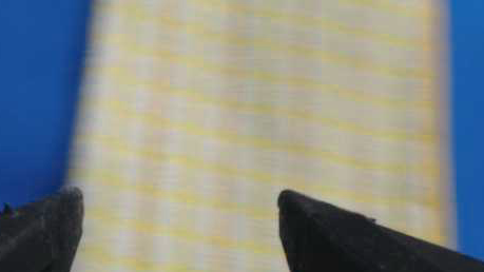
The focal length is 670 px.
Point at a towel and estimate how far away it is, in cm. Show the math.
Pixel: (259, 143)
Edges: (73, 170), (447, 170)
Size in the image = 447 - 73 = 374 px
Real size: about 14.4 cm
Depth = focal length * real size / size in the image = 670 * 14.4 / 374 = 25.8 cm
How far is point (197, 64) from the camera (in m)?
0.247
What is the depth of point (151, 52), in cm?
24.6
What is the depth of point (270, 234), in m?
0.239
